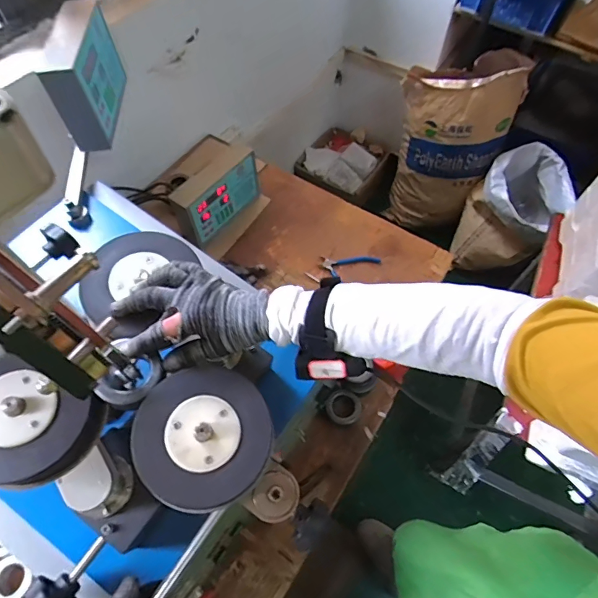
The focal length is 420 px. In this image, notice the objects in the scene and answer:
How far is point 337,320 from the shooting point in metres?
0.39

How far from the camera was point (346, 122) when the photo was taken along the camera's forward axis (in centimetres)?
184.2

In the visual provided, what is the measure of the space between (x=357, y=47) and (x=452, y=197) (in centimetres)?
68.0

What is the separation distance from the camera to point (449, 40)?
138.3cm

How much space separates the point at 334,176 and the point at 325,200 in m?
0.73

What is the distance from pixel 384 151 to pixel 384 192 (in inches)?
7.11

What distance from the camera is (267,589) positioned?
0.69 m

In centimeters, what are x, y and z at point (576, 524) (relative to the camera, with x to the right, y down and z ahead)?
(76.9, 62.6, 116.7)

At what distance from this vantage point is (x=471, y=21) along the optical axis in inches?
50.71

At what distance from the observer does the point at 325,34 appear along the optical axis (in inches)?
60.07

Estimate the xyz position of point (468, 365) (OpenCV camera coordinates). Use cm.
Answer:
(14.0, 5.5, 34.8)

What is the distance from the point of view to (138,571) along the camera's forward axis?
0.54 meters

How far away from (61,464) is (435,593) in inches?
21.44

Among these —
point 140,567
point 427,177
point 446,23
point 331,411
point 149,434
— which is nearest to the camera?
point 149,434

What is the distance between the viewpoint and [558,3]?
1087mm

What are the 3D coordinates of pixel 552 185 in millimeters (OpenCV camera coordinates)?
(940, -421, 1560)

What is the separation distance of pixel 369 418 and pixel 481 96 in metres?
1.11

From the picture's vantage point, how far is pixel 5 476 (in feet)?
1.25

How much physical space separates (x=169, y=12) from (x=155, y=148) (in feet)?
0.96

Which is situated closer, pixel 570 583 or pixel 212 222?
pixel 570 583

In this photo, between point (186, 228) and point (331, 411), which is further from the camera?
point (186, 228)

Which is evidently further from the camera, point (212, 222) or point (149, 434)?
point (212, 222)

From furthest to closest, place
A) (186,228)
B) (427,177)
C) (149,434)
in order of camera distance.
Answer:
(427,177) → (186,228) → (149,434)
